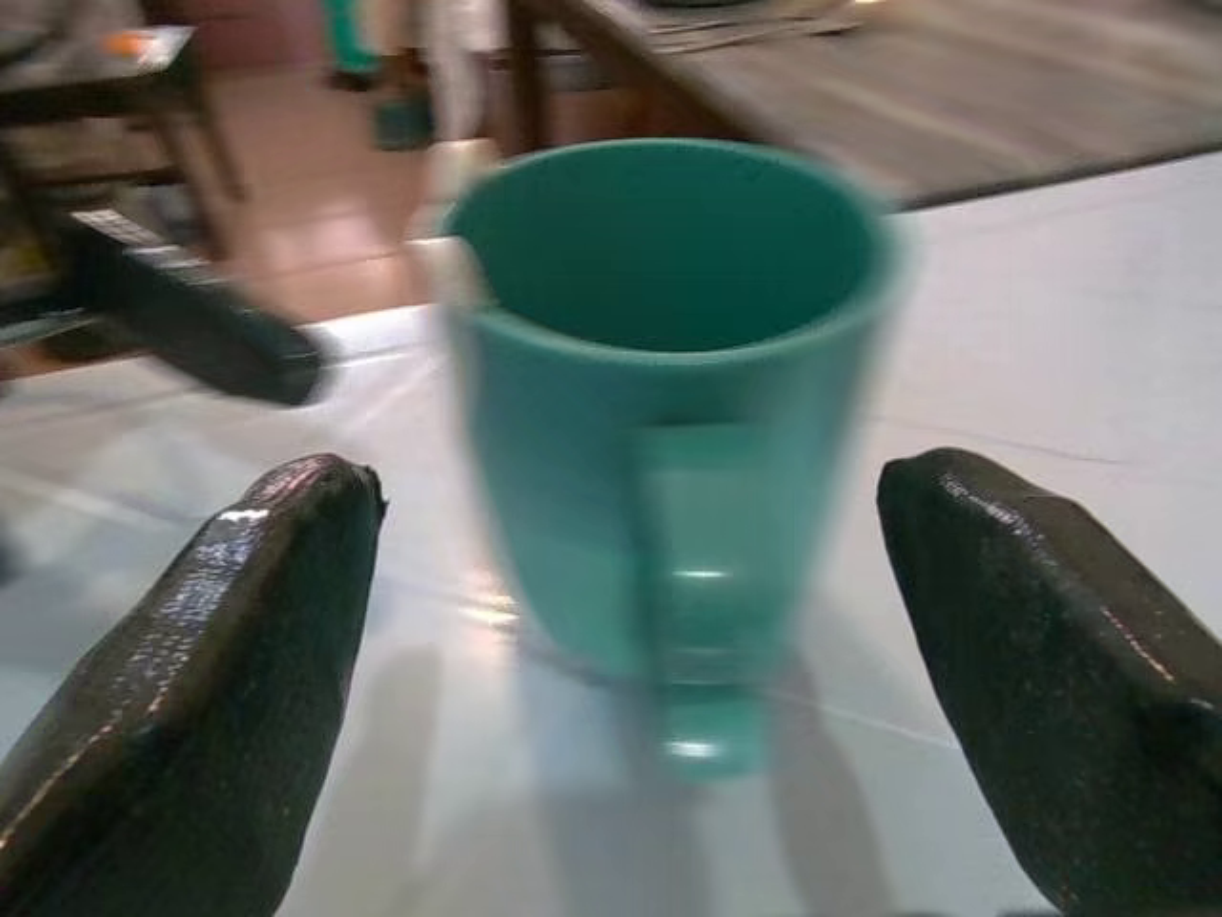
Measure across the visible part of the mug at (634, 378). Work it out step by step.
Physical size ≈ 10.0 cm
Edge pixels: (557, 644), (705, 141)
Apparent size = √((705 - 557)² + (644 - 141)²) = 524 px
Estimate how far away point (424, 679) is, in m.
0.174
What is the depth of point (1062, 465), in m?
0.217
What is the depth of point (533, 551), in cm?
12.9
